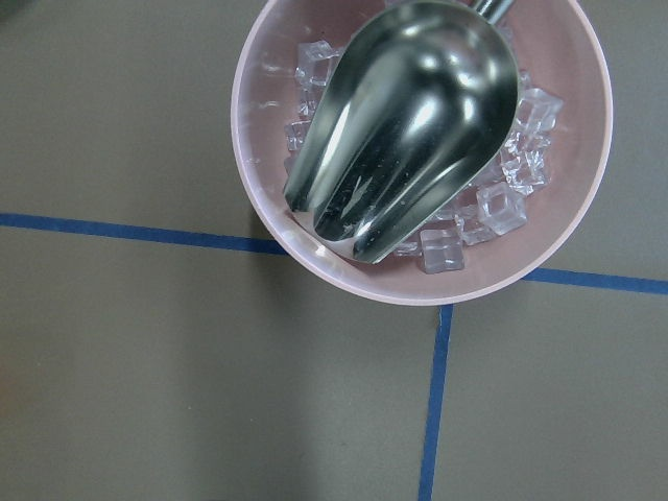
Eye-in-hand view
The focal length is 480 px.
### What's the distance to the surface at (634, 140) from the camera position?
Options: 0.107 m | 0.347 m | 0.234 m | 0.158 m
0.347 m

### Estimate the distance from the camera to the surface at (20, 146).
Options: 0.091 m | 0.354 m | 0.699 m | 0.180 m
0.354 m

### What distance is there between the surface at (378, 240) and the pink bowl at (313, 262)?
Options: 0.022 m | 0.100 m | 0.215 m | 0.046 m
0.046 m

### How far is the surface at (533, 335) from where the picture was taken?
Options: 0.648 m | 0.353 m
0.353 m

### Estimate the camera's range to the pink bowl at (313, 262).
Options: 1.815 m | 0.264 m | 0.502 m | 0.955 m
0.264 m

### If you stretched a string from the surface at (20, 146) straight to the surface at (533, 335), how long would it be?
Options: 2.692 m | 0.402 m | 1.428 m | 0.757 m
0.402 m

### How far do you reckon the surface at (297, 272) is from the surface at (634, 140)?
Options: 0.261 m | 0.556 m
0.261 m

